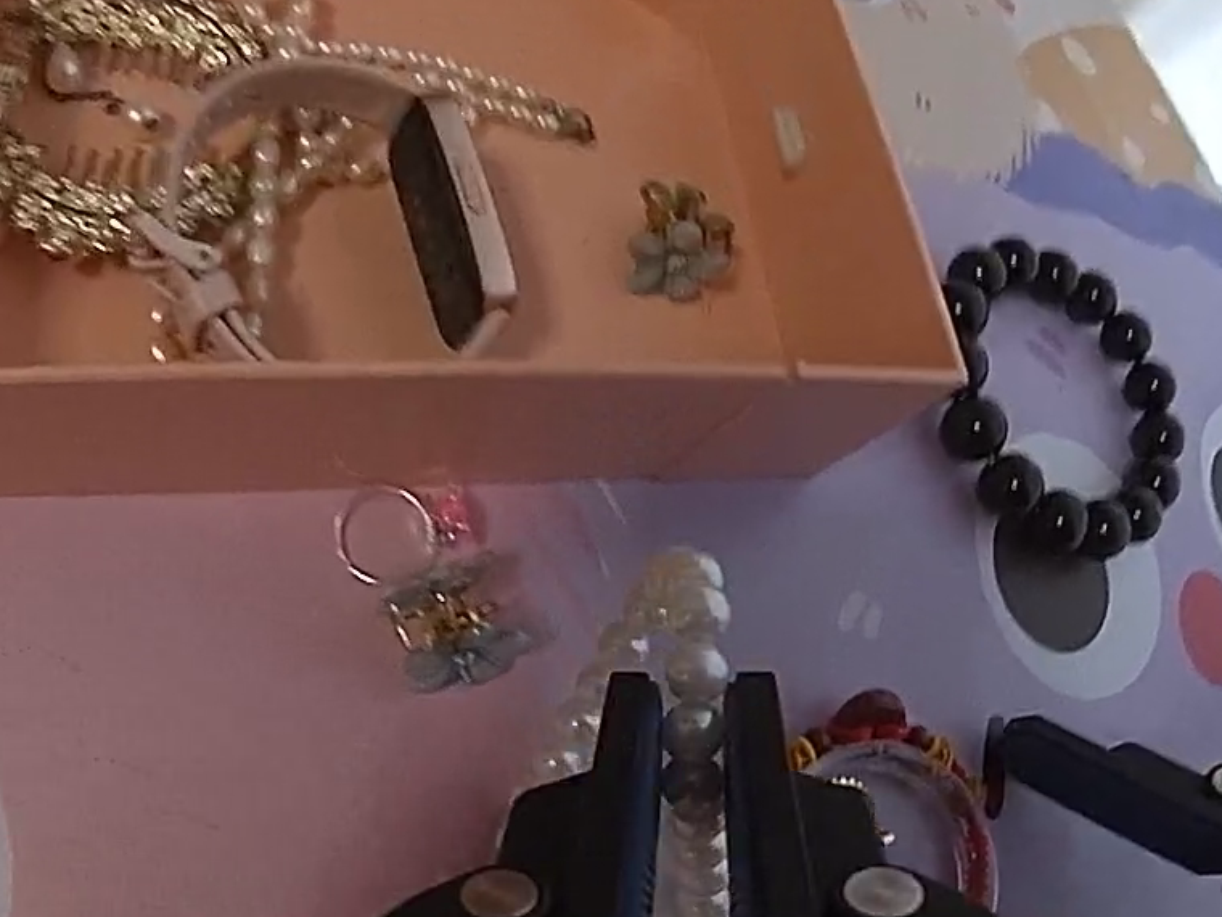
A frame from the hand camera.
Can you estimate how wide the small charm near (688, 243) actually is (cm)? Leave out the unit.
2.1
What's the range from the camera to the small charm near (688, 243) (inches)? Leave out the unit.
7.7
